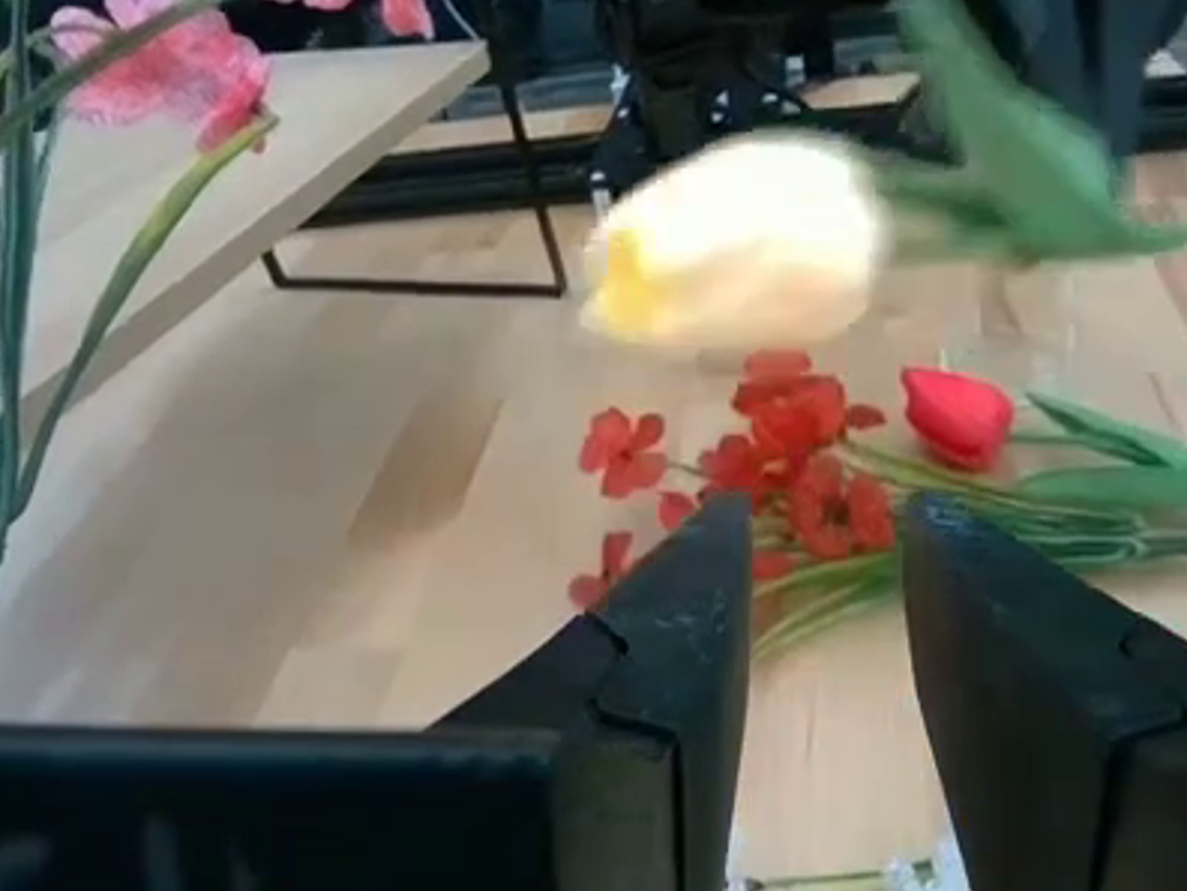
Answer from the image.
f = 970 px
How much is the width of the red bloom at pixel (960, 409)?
Best guess: 4.1 centimeters.
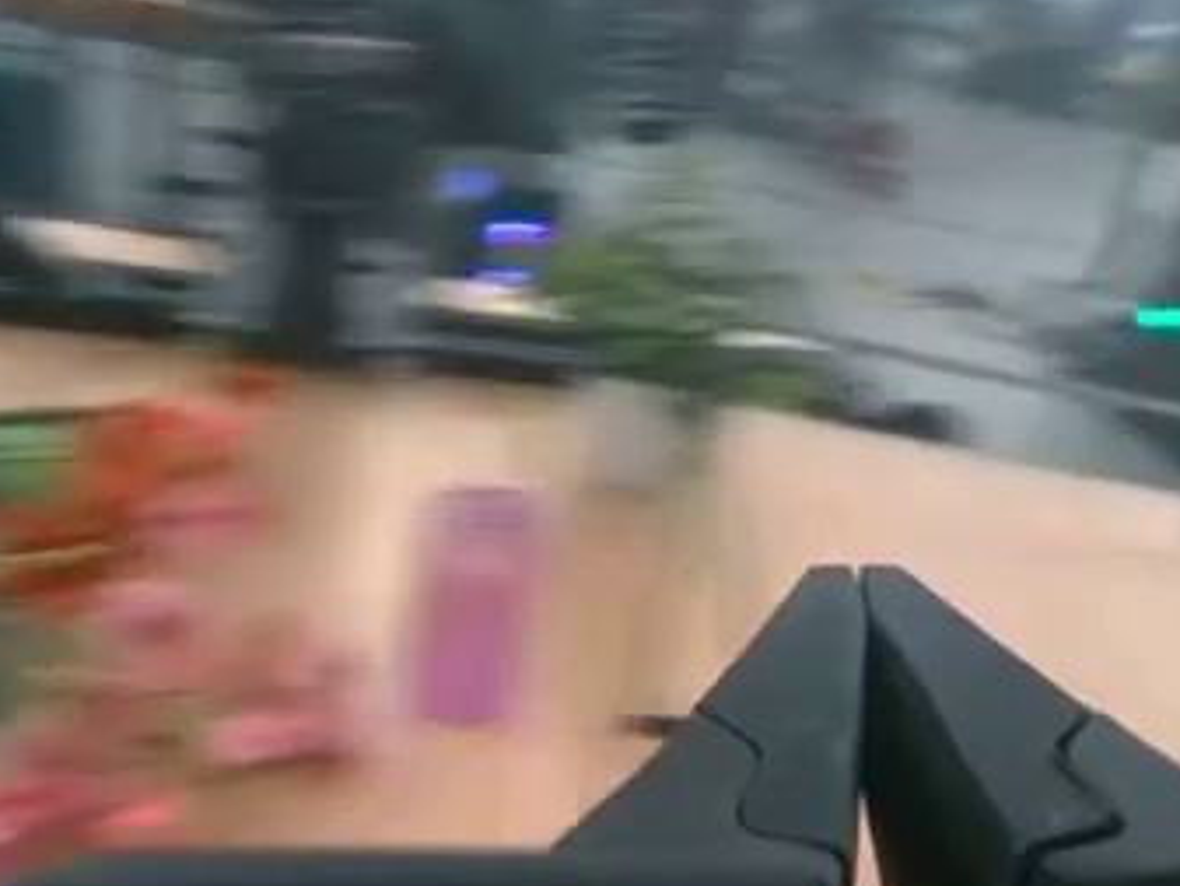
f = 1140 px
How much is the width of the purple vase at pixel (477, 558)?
Best guess: 4.1 centimeters.
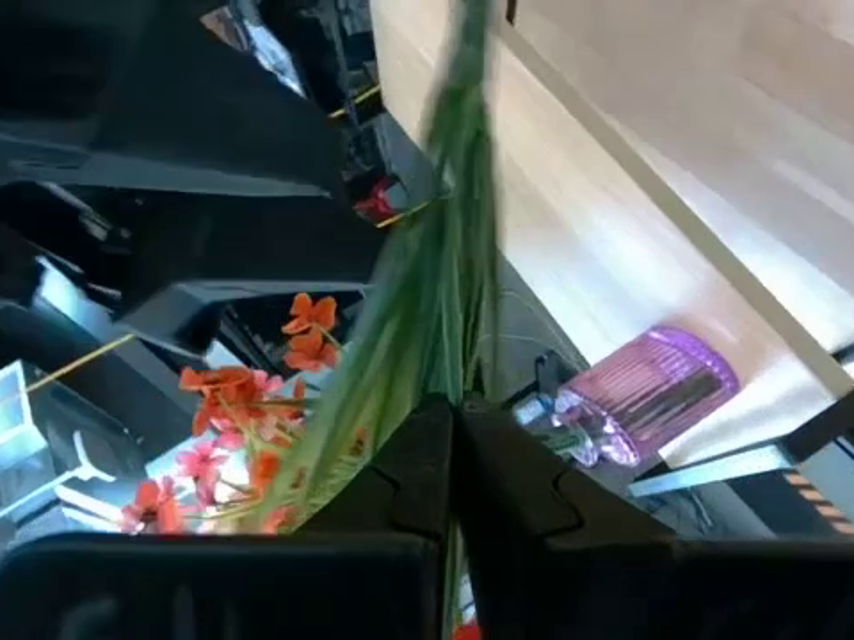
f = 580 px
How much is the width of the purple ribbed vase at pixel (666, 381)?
Best guess: 7.5 centimeters.
